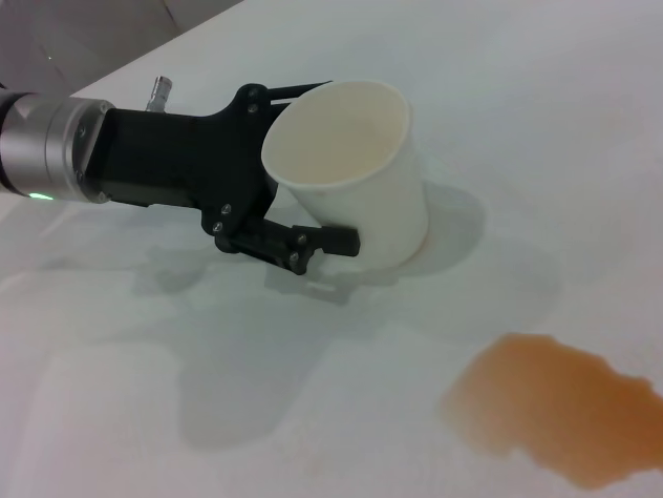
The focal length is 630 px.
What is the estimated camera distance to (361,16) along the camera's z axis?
56.8cm

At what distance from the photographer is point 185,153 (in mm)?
306

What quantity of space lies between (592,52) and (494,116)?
8.4 cm

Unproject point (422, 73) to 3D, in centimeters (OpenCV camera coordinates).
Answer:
(6.8, -13.2, 47.7)

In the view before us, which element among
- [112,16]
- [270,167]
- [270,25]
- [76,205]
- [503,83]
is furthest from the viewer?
[112,16]

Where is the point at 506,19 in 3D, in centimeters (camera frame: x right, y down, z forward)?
(13.4, -17.6, 49.1)

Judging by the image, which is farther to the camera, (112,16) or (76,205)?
(112,16)

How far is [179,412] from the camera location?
13.11 inches

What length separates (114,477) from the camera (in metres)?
0.318

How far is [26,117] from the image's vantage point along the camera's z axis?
305 millimetres

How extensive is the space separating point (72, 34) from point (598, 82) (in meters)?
1.147

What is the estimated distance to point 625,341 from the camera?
283 mm

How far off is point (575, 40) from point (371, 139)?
210 millimetres

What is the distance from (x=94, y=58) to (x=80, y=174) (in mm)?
1120

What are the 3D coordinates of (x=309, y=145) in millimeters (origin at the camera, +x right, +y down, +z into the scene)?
(-11, -52, 321)

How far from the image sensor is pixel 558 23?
0.466 meters

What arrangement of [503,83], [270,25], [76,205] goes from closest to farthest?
[503,83]
[76,205]
[270,25]

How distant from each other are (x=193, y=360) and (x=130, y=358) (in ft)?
0.140

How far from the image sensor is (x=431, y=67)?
1.568 ft

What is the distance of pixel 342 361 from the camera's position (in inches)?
12.67

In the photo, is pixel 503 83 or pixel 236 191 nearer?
pixel 236 191

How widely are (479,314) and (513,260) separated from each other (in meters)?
0.038

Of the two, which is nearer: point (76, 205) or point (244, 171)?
point (244, 171)
